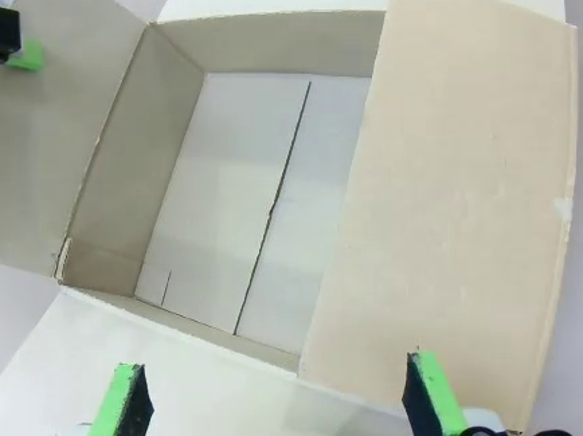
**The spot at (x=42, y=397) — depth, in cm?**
Looks like 30.3 centimeters.

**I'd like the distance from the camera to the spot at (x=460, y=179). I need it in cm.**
I'd estimate 23.9 centimeters.

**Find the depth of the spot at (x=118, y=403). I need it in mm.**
The spot at (x=118, y=403) sits about 110 millimeters away.

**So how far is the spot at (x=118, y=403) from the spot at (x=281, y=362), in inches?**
It's about 7.6 inches.

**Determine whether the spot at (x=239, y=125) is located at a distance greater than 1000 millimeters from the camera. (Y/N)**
N

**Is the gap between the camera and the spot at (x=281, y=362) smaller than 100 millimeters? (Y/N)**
N

